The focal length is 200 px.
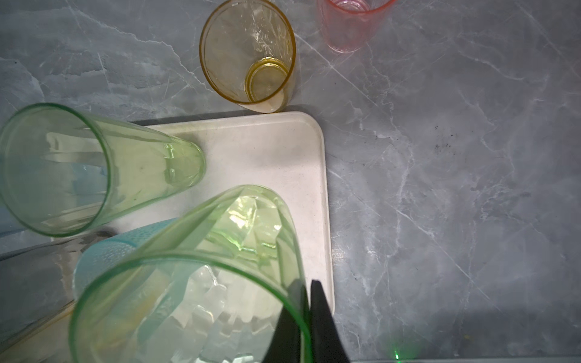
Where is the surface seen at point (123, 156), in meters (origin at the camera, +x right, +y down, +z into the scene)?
(-0.127, -0.012, 0.142)

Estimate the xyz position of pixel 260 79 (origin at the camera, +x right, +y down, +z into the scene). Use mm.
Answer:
(-55, -114, 260)

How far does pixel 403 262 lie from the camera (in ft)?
0.886

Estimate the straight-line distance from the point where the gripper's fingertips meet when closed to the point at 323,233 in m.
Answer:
0.178

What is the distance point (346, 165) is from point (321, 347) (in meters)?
0.220

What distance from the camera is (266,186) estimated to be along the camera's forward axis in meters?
0.269

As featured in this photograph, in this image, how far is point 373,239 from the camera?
0.885ft

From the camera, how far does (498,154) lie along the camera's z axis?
10.01 inches

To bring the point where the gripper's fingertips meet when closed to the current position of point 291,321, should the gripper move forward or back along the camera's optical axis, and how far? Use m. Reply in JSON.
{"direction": "back", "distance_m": 0.026}

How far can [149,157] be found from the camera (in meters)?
0.169

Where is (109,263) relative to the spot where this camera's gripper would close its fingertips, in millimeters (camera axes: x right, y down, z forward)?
(-158, 17, 72)

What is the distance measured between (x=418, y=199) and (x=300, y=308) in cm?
24.1

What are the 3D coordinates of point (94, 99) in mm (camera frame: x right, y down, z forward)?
(-283, -96, 276)

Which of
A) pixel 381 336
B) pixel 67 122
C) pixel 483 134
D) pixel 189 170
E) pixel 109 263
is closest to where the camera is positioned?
pixel 67 122

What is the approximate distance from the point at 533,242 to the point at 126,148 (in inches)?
17.62

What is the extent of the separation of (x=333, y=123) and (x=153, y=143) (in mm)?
193

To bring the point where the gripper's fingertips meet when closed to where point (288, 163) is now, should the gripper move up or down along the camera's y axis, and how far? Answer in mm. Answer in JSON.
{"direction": "up", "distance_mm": 65}

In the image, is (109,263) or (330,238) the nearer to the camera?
(109,263)

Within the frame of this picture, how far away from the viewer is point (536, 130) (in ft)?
0.820

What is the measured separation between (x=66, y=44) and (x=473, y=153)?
0.547m

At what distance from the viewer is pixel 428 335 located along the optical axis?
27.5 centimetres

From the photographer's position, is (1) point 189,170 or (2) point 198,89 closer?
(1) point 189,170

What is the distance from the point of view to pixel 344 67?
10.10 inches

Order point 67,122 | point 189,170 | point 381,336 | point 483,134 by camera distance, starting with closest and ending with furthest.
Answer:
point 67,122
point 189,170
point 483,134
point 381,336

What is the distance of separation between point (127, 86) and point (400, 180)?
0.379m

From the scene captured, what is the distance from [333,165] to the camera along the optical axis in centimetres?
26.6

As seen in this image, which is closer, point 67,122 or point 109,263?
point 67,122
